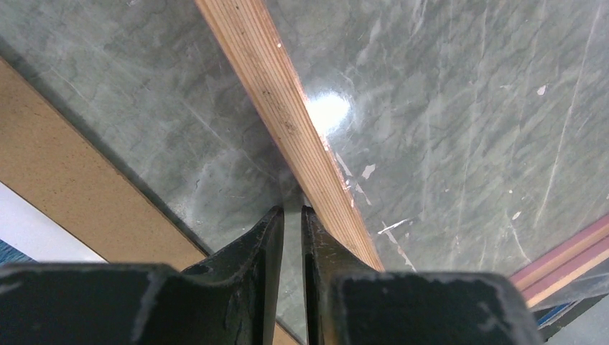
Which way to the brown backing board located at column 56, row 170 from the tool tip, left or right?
Left.

